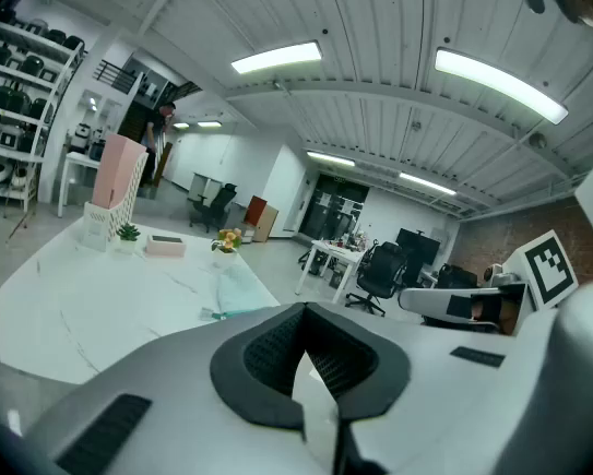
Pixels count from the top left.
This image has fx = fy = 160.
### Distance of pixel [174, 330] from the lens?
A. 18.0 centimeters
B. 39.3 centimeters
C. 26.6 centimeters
C. 26.6 centimeters

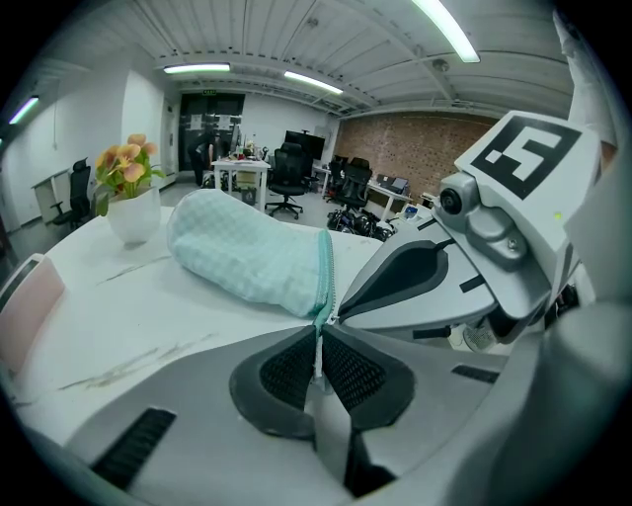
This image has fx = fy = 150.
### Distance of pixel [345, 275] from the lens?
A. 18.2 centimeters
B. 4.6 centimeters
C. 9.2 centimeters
A. 18.2 centimeters

